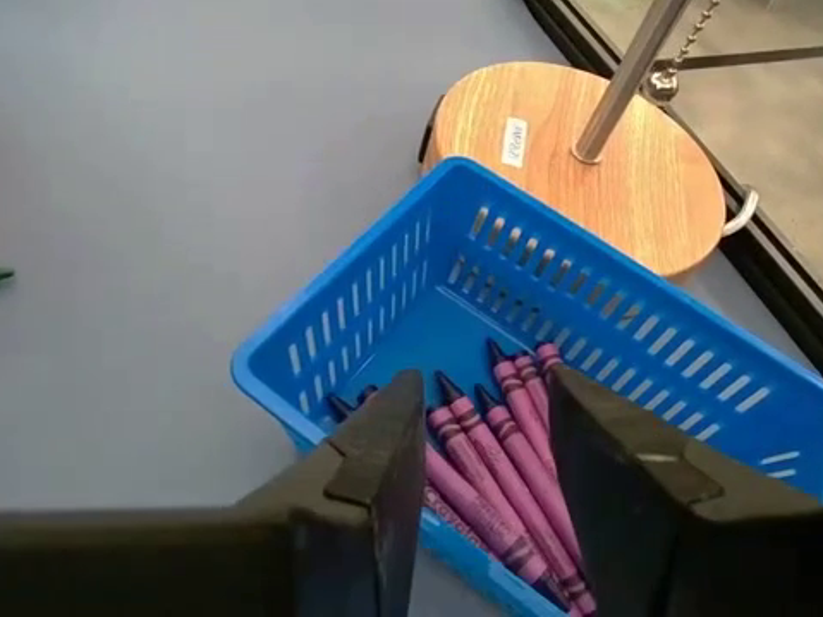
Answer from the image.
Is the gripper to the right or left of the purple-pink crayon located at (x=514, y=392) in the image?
left

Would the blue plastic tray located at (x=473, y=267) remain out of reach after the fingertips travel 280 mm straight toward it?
No.

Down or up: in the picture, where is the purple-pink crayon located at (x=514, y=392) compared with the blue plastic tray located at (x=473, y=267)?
down

